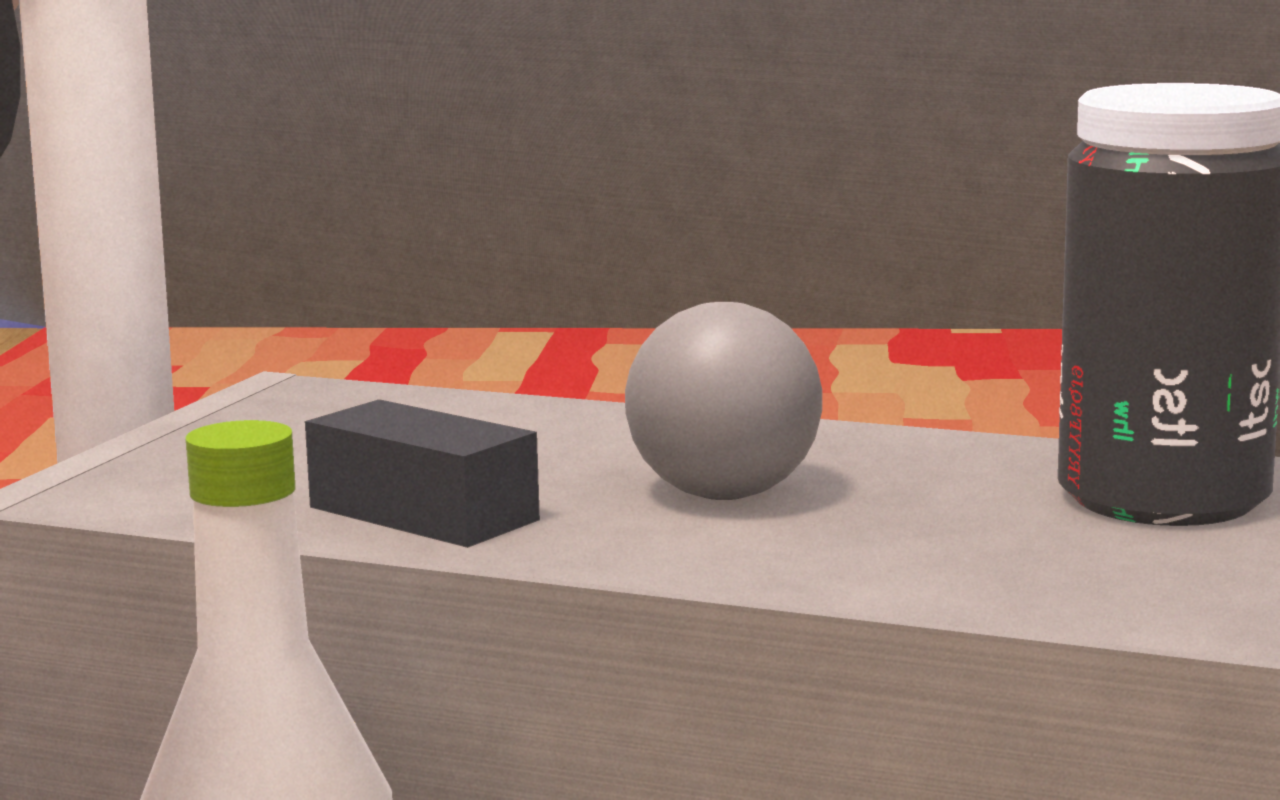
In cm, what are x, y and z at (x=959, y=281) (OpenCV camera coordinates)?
(58.8, -21.8, 396.8)

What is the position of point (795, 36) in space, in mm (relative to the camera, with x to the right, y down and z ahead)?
(292, -683, 4055)

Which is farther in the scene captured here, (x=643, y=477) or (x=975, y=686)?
(x=643, y=477)

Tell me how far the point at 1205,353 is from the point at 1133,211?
5.0cm

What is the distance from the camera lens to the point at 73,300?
89.4 centimetres

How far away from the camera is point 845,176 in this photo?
13.316 feet

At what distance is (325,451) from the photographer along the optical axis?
721 millimetres

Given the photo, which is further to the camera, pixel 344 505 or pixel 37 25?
pixel 37 25

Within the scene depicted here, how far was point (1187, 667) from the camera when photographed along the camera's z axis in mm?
587

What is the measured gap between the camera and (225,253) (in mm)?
5077

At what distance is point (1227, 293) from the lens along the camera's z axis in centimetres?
67.2

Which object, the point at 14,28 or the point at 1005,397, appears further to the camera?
the point at 1005,397

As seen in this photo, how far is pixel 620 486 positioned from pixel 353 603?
0.113 meters

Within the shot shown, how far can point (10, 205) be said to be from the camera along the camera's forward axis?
18.029 ft

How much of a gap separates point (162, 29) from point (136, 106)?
169.76 inches

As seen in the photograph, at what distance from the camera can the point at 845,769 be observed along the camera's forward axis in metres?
0.633

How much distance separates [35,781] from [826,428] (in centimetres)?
31.3
